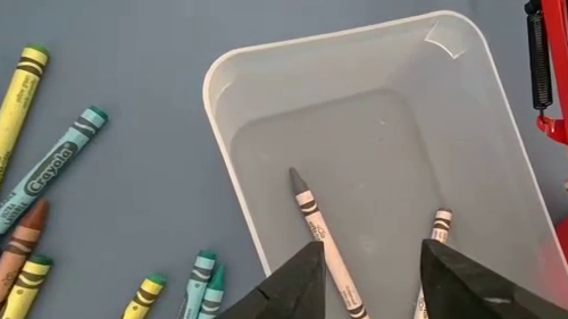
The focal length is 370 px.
Q: Relative to the blue crayon at pixel [27, 191], is a rightward gripper move in the camera view a move away from or toward it?
[1] toward
[2] away from
A: [2] away from
Q: If a horizontal line swept up the image from its bottom edge, which would it touch first, the blue crayon at pixel [27, 191] or the teal crayon at pixel [215, 287]?
[1] the teal crayon
[2] the blue crayon
A: [1] the teal crayon
Q: In this photo, which edge of the teal crayon at pixel [215, 287] faces toward the blue crayon at pixel [27, 191]: left or right?
[1] right
[2] left
A: [2] left
